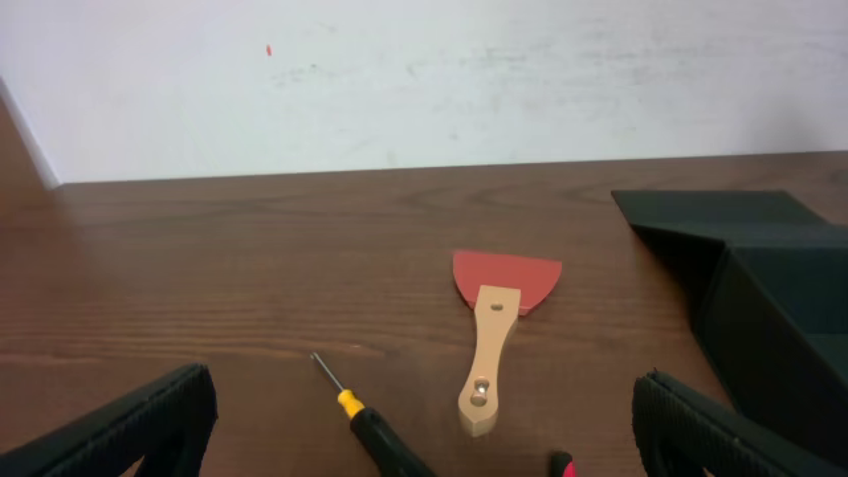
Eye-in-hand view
Query: Is it true that the screwdriver at (378,441) is closer to the camera than the orange-bladed scraper at (505,282)?
Result: yes
Query: To come at the orange-bladed scraper at (505,282) from its side facing away from the gripper, should you approach it from its right or left, in the camera's view?
Result: right
Query: To keep clear of the orange-bladed scraper at (505,282), which way should the gripper head, right or left, from the camera's view?
Result: left
